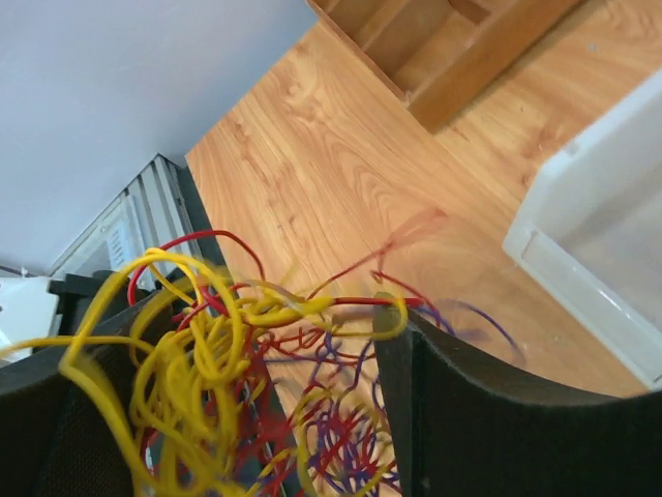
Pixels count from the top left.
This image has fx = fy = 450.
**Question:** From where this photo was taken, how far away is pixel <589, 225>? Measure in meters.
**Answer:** 0.298 m

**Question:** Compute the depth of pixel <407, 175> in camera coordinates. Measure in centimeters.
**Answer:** 38.8 cm

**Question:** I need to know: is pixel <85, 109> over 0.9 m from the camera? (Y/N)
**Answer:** N

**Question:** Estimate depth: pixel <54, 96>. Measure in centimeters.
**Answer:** 50.1 cm

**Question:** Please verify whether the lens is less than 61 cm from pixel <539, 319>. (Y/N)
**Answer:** Y

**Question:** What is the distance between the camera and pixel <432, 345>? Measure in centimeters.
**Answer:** 9.9 cm

